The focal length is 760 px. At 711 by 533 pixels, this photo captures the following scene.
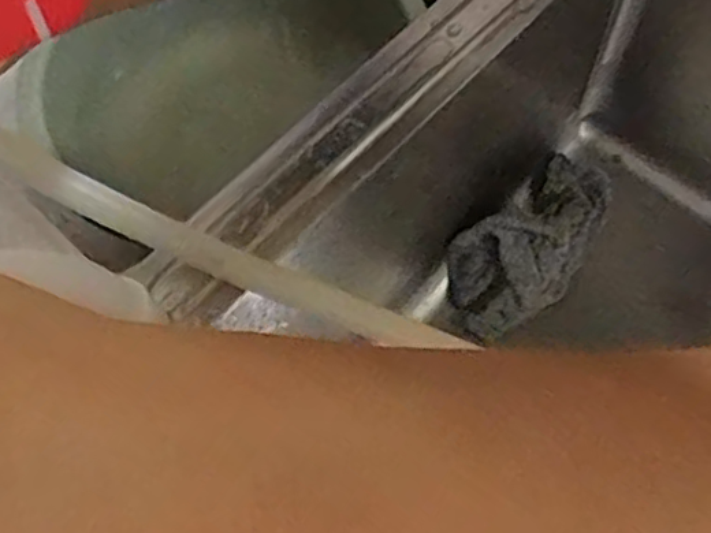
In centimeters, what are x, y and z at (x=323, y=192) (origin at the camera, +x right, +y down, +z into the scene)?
(-1.7, -3.8, 39.2)

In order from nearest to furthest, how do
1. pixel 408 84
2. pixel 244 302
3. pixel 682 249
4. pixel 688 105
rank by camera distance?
1. pixel 244 302
2. pixel 408 84
3. pixel 688 105
4. pixel 682 249

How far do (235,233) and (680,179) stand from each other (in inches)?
16.83

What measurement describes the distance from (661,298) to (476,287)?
0.159m

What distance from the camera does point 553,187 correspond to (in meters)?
0.641

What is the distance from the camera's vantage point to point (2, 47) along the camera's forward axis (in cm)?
12.1

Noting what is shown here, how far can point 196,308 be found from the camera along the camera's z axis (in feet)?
1.215

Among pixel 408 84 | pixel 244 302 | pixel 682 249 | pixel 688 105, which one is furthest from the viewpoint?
pixel 682 249

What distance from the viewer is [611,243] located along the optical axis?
647 mm

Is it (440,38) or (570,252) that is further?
(570,252)

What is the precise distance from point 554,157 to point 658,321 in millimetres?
162

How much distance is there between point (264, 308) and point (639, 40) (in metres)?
0.375

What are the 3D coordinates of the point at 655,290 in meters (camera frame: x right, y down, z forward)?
(0.251, 0.020, 0.636)

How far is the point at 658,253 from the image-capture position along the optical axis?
64.8 cm

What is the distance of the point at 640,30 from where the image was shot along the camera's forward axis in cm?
56.6

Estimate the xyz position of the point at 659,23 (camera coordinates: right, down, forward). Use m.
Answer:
(0.222, -0.177, 0.554)

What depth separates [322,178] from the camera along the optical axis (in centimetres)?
39.6

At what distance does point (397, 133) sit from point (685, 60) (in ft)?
0.921

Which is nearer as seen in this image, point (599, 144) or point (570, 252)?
point (570, 252)

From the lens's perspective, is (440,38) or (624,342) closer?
(440,38)

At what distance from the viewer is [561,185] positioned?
641 millimetres

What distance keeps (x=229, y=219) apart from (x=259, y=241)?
20mm

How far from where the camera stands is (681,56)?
1.837ft
